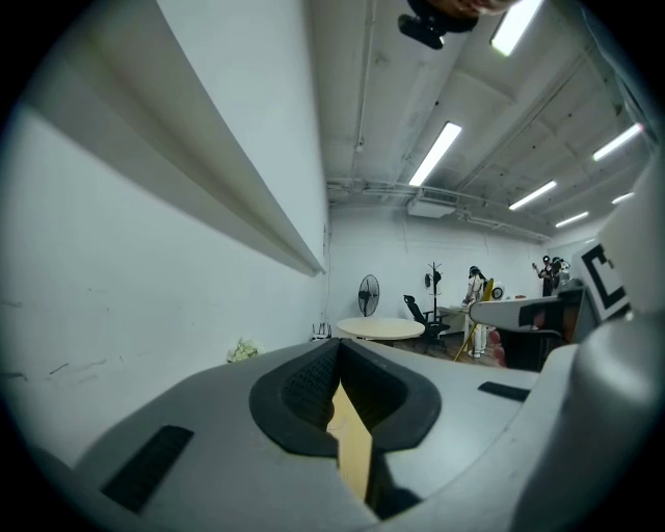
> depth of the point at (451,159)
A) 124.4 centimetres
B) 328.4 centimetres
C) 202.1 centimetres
C) 202.1 centimetres
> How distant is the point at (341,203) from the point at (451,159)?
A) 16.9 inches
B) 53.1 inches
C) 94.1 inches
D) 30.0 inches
C) 94.1 inches
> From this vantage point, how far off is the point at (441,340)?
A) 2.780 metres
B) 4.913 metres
A) 2.780 metres
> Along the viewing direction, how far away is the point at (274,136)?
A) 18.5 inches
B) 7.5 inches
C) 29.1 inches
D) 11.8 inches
A) 18.5 inches
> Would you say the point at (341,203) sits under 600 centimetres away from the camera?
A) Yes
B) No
A) Yes
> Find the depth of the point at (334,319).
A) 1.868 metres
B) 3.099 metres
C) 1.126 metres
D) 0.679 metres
B) 3.099 metres
